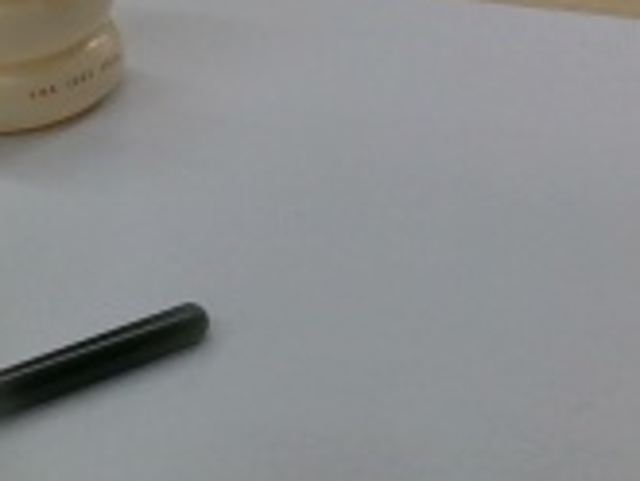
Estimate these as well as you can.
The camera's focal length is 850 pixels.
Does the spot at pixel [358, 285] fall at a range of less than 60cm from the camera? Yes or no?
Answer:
yes
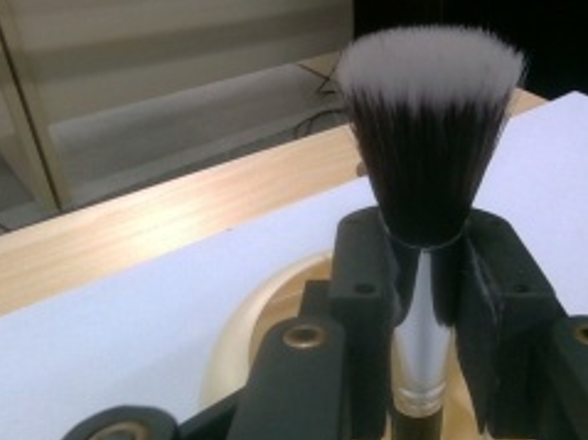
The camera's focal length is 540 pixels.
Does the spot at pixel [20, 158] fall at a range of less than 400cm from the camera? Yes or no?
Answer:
yes
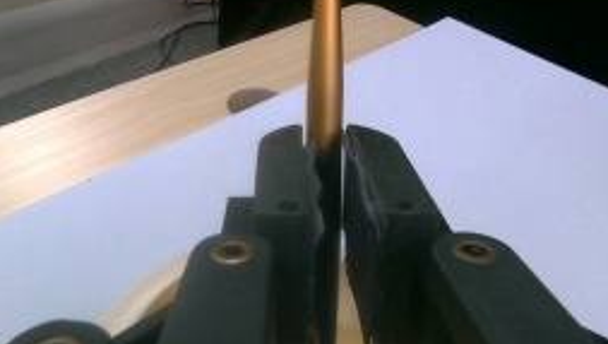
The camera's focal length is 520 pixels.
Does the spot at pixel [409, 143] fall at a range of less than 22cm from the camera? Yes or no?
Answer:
no
